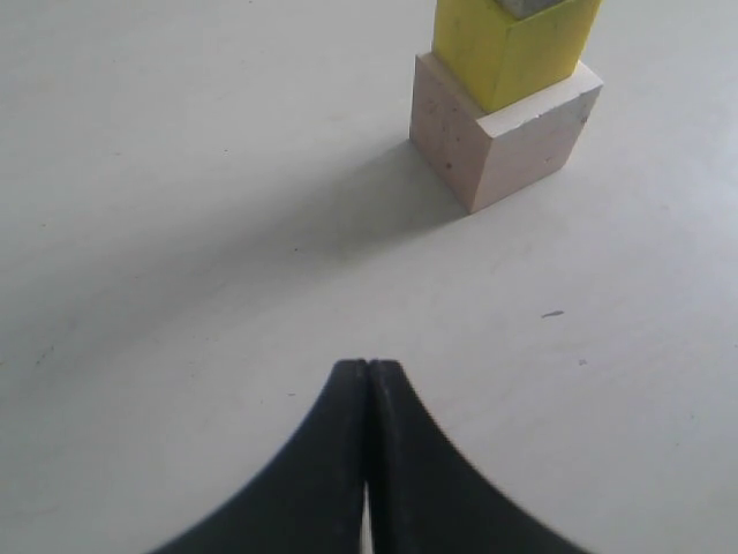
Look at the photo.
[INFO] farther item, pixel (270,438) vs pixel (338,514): Pixel (270,438)
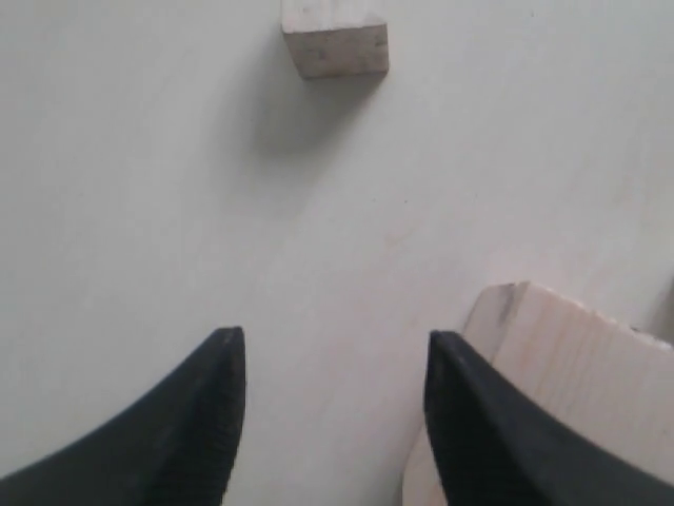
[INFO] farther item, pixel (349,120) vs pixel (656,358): Pixel (349,120)
